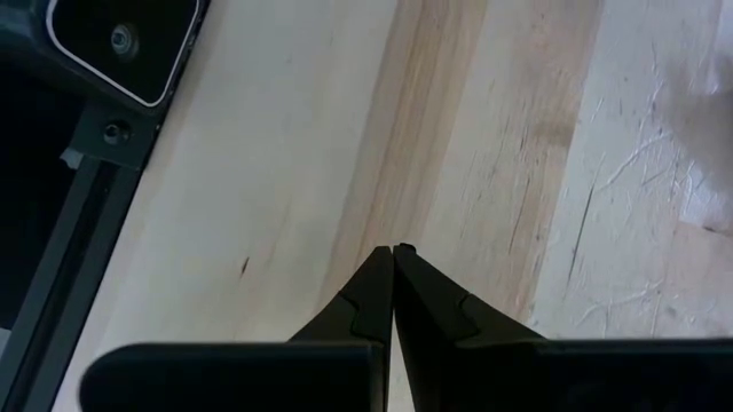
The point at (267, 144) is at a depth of 5 inches.
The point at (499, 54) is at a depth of 6 inches.
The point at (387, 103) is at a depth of 5 inches.
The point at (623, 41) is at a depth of 6 inches.
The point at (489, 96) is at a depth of 5 inches.
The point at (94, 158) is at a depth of 5 inches.
